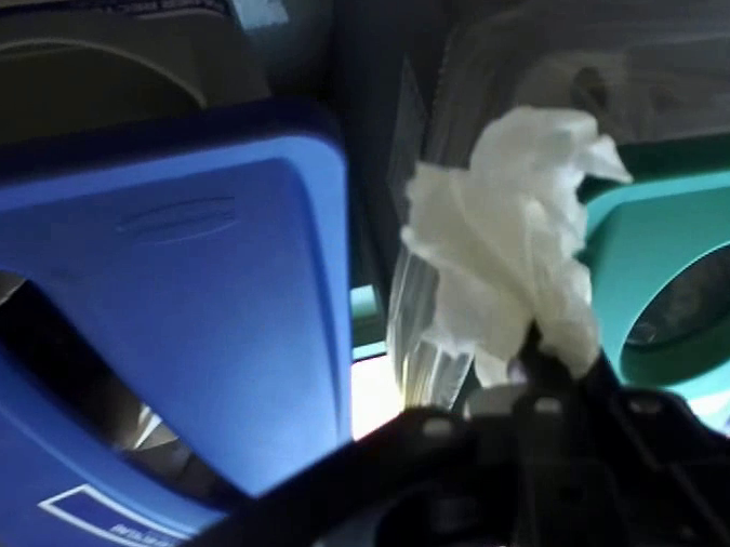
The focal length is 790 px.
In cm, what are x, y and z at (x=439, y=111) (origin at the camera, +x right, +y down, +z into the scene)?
(6.1, -13.1, 64.2)

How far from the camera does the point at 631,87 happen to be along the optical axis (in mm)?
492

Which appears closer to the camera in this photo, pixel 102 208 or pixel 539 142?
pixel 539 142

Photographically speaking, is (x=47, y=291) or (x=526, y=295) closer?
(x=526, y=295)

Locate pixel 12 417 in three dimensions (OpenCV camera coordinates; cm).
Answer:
(-18.6, 7.7, 42.8)

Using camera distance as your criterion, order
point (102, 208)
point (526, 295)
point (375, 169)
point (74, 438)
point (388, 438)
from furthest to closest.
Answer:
point (375, 169) > point (74, 438) > point (102, 208) > point (526, 295) > point (388, 438)

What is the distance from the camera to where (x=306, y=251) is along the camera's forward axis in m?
0.424

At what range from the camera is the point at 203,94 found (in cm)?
41.1

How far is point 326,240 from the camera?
42.7 cm

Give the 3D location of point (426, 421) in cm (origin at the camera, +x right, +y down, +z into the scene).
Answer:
(0.9, 2.2, 11.9)

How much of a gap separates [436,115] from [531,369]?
1.726 ft

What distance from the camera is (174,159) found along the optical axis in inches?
14.37

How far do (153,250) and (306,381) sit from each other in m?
0.149

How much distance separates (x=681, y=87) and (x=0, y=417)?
17.46 inches

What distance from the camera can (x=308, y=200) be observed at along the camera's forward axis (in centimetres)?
40.4

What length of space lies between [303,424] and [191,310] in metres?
0.144

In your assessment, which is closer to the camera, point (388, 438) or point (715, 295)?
point (388, 438)

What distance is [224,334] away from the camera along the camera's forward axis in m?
0.445

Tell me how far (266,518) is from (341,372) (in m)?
0.414

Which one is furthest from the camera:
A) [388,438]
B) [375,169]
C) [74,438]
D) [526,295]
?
[375,169]

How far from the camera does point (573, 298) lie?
0.156 metres

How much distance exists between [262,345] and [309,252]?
0.071m

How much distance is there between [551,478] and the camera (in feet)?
0.323
